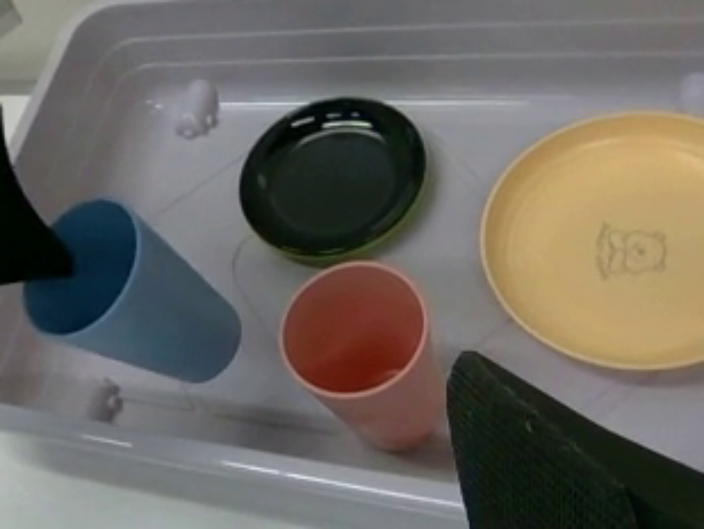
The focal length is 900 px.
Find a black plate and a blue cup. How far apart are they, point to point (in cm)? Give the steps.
Black plate: pixel (333, 174), depth ≈ 71.9 cm
Blue cup: pixel (137, 306), depth ≈ 49.2 cm
Gap in the image plane ≈ 16.4 cm
Depth gap = 71.9 − 49.2 = 22.7 cm
Distance = √(gap in the image plane² + depth gap²) = √(16.4² + 22.7²) = 28.0 cm
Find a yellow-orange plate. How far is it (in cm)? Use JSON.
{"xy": [648, 242], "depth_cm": 60.4}
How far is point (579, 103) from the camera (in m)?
0.68
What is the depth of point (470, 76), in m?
0.71
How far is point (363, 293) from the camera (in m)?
0.55
